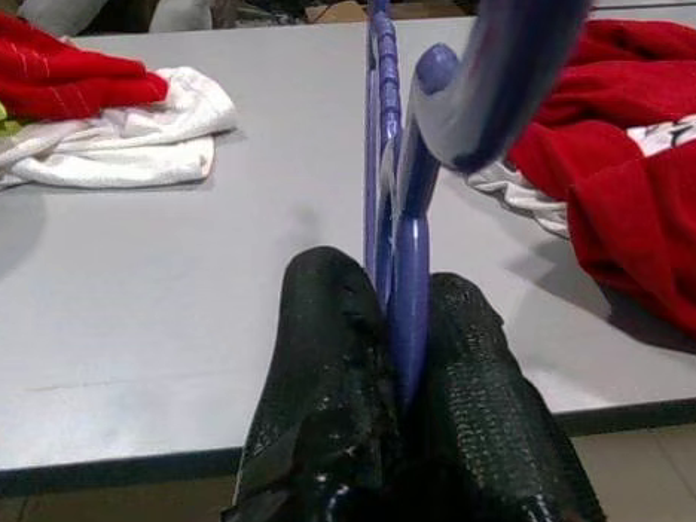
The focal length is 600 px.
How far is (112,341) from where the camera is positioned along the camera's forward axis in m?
0.29

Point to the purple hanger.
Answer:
(393,186)

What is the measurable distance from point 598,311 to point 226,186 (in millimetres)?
254

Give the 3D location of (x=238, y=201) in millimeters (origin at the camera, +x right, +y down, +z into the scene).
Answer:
(-74, -41, 402)

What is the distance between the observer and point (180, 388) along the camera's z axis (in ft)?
0.87

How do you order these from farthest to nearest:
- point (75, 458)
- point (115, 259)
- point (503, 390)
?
point (115, 259), point (75, 458), point (503, 390)

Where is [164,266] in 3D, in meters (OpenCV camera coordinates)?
(-0.104, 0.003, 0.339)

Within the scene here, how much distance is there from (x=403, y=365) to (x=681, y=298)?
0.24 metres

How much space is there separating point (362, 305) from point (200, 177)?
372 mm

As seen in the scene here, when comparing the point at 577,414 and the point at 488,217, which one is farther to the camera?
the point at 488,217

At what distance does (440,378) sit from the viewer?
6.7 centimetres

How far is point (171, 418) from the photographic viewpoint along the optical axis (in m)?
0.25

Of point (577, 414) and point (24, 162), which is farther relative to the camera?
point (24, 162)

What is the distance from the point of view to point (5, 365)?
276 mm

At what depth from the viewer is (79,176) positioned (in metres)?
0.42

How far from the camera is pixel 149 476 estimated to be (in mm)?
241

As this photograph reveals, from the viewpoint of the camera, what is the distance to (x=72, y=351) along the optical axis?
0.28m

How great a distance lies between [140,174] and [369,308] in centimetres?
38.4
